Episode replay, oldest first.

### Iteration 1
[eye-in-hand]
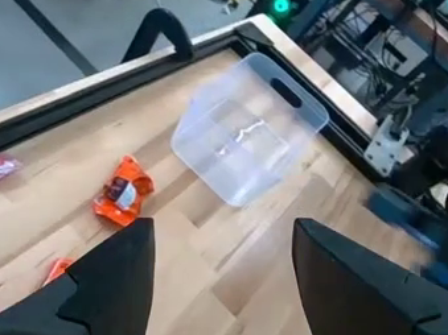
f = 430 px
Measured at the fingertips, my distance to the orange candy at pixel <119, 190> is 0.320 m.

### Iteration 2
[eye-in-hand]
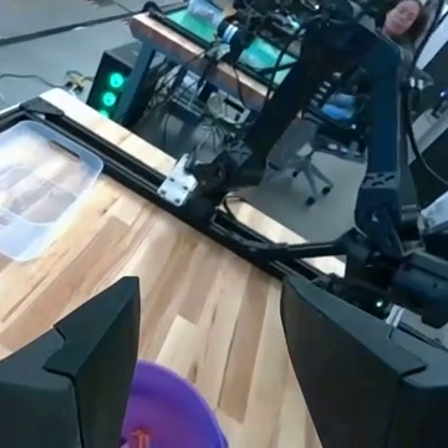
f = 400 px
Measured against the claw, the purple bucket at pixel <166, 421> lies left.
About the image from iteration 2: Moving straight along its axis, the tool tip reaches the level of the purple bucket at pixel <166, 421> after 0.208 m.
